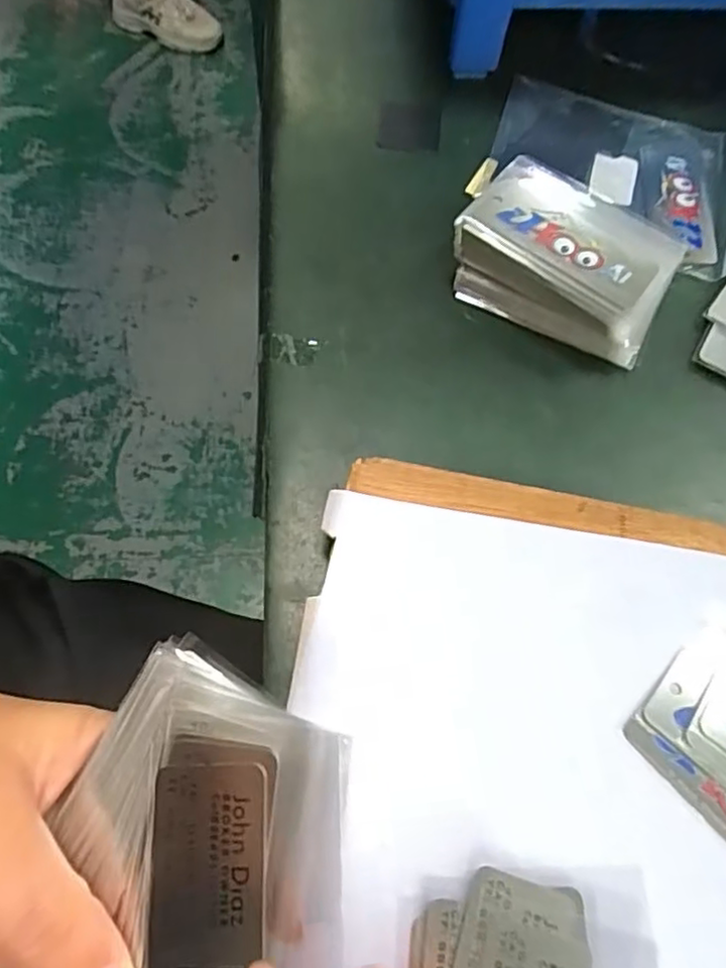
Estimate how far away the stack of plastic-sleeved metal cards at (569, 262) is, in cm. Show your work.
Opposite edges: (460, 212), (659, 307)
Physical size ≈ 8.6 cm
Size in the image = sqrt((659 - 460)^2 + (307 - 212)^2) = 221 px
Focal length ≈ 650 px
Depth = focal length * physical size / size in the image = 650 * 8.6 / 221 = 25.3 cm
